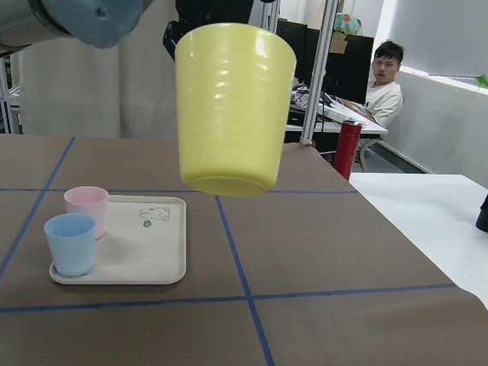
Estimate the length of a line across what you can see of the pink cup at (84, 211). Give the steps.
Real size: about 7.0 cm
Edge pixels: (67, 210), (106, 213)
Apparent size = sqrt((106 - 67)^2 + (213 - 210)^2) = 39 px
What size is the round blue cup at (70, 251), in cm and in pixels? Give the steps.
Real size: about 10.4 cm
Edge pixels: (70, 214), (70, 276)
Apparent size = 276 - 214 = 62 px
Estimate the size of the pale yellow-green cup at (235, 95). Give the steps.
Real size: about 11.2 cm
Edge pixels: (235, 24), (235, 195)
Apparent size = 195 - 24 = 171 px
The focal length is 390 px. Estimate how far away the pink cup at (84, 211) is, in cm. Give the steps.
Depth = focal length * real size / apparent size = 390 * 7.0 / 39 = 70.0 cm
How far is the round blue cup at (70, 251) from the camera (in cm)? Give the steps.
Depth = focal length * real size / apparent size = 390 * 10.4 / 62 = 65.4 cm
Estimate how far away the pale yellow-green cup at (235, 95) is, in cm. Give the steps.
Depth = focal length * real size / apparent size = 390 * 11.2 / 171 = 25.5 cm
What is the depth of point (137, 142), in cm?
127.9
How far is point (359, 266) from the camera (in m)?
0.761
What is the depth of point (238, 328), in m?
0.583
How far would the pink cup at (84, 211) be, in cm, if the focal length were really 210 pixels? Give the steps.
Depth = focal length * real size / apparent size = 210 * 7.0 / 39 = 37.7 cm
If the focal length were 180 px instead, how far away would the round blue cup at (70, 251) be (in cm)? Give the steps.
Depth = focal length * real size / apparent size = 180 * 10.4 / 62 = 30.2 cm
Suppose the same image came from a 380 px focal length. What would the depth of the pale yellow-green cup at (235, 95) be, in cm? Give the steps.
Depth = focal length * real size / apparent size = 380 * 11.2 / 171 = 24.9 cm
